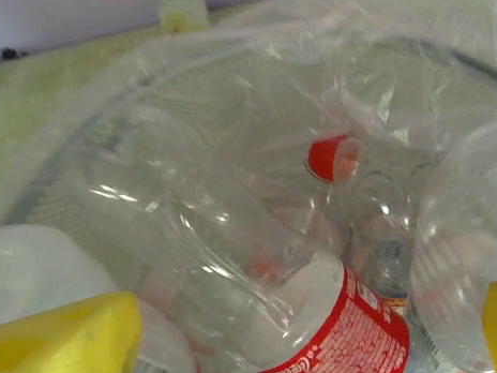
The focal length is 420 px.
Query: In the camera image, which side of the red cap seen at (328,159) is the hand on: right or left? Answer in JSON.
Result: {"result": "left"}
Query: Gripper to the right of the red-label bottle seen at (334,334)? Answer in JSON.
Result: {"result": false}
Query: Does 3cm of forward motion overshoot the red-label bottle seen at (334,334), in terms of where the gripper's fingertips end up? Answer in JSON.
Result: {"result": false}
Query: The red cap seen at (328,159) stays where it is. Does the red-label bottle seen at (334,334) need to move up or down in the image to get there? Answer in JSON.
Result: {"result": "up"}
